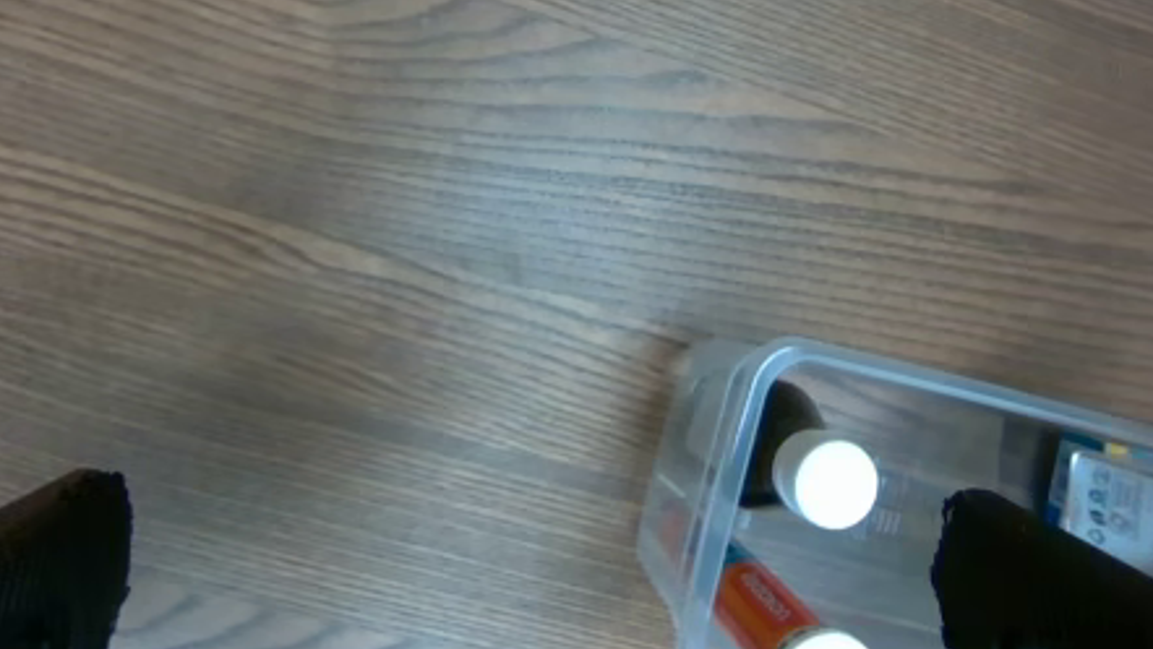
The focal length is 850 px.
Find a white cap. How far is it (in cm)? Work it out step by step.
Location: (825, 475)
Edge pixels: (776, 454), (871, 502)
Size in pixels = √((871 − 776)² + (502 − 454)²) = 106 px
Actual size ≈ 3.4 cm
Depth = focal length × actual size / size in pixels = 850 × 3.4 / 106 = 27.3 cm
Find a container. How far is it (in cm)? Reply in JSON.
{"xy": [953, 431], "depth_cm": 41.7}
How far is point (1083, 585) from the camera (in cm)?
7.2
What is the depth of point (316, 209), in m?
0.367
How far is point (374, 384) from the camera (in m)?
0.370
